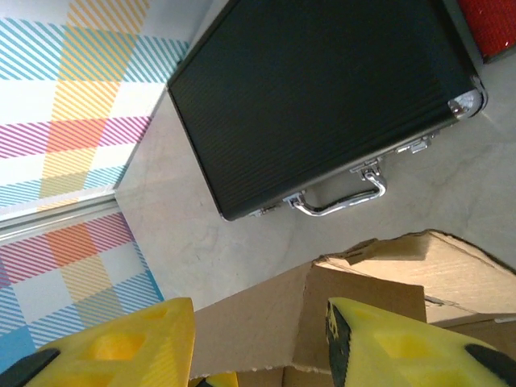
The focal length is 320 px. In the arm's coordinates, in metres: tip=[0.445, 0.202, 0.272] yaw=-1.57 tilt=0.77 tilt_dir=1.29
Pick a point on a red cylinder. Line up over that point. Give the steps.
Red cylinder: pixel (492, 18)
Where the gripper would land: (308, 280)
Offset right in the picture ~ 0.010 m
Offset up in the picture ~ 0.113 m
Picture right, in the arm's axes = (cos(yaw), sin(yaw)) = (cos(-1.57), sin(-1.57)) = (0.001, -1.000)
Picture up, in the arm's axes = (-sin(yaw), cos(yaw)) = (1.000, 0.001)
Move = offset right * picture right + offset up * picture up = 0.010 * (0.001, -1.000) + 0.113 * (1.000, 0.001) = (0.113, -0.010) m
Goal = tip + move = (0.445, 0.202) + (0.113, -0.010) = (0.558, 0.192) m
Length of the move = sqrt(0.113**2 + (-0.010)**2) = 0.113 m
Lined up already (within 0.02 m)? 0.113 >= 0.02, so no
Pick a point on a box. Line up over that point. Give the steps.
Box: pixel (262, 334)
Where the gripper would land: (308, 280)
Offset right in the picture ~ -0.010 m
Offset up in the picture ~ -0.019 m
Picture right, in the arm's axes = (cos(yaw), sin(yaw)) = (cos(-1.57), sin(-1.57)) = (0.001, -1.000)
Picture up, in the arm's axes = (-sin(yaw), cos(yaw)) = (1.000, 0.001)
Move = offset right * picture right + offset up * picture up = -0.010 * (0.001, -1.000) + (-0.019) * (1.000, 0.001) = (-0.019, 0.010) m
Goal = tip + move = (0.445, 0.202) + (-0.019, 0.010) = (0.426, 0.212) m
Length of the move = sqrt((-0.019)**2 + 0.010**2) = 0.021 m
Lined up already (within 0.02 m)? 0.021 >= 0.02, so no
